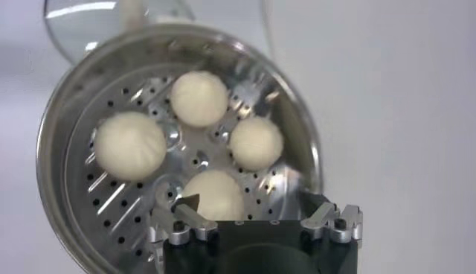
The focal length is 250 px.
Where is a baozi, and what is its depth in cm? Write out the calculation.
Pixel: (199, 98)
Endpoints: (170, 101), (227, 97)
Apparent size = sqrt((227 - 170)**2 + (101 - 97)**2) = 57 px
Real size ~ 7.5 cm
Depth = focal length * real size / apparent size = 250 * 7.5 / 57 = 32.9 cm
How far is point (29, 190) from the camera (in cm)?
36.0
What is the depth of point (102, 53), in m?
0.245
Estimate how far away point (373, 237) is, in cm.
39.4
